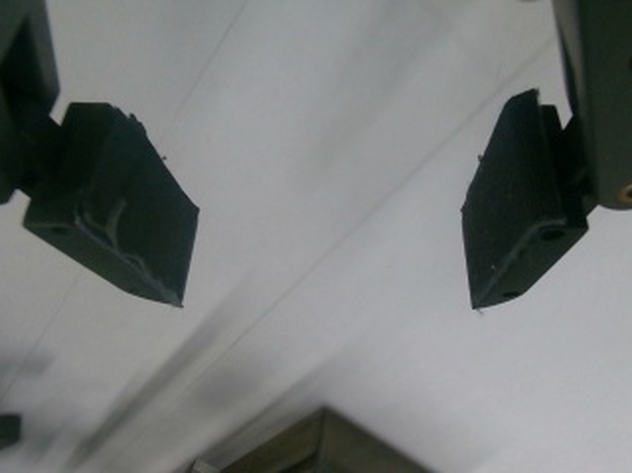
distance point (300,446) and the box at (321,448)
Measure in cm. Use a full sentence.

Point (300,446) and the box at (321,448) sit about 1.9 centimeters from each other.

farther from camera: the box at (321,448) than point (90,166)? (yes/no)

yes

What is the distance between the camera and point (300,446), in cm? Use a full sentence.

The depth at point (300,446) is 27.8 centimeters.

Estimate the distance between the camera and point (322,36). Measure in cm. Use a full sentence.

The estimated depth of point (322,36) from the camera is 16.0 centimeters.

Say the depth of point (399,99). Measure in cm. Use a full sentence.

Point (399,99) lies at roughly 16.8 centimeters from the camera.

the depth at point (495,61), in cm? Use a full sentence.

Looking through the camera, point (495,61) is about 15.4 centimeters away.

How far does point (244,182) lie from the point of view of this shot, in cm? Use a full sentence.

The camera is separated from point (244,182) by 20.1 centimeters.

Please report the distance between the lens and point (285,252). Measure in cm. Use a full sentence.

The distance between the lens and point (285,252) is 22.0 centimeters.

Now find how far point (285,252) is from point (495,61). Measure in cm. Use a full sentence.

The real-world distance between point (495,61) and point (285,252) is approximately 12.8 centimeters.

